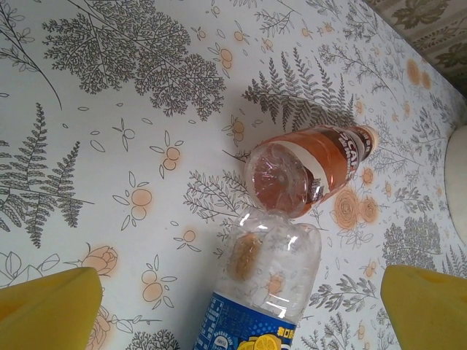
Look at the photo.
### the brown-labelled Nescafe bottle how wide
54 mm.

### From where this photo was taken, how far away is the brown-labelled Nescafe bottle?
179 mm.

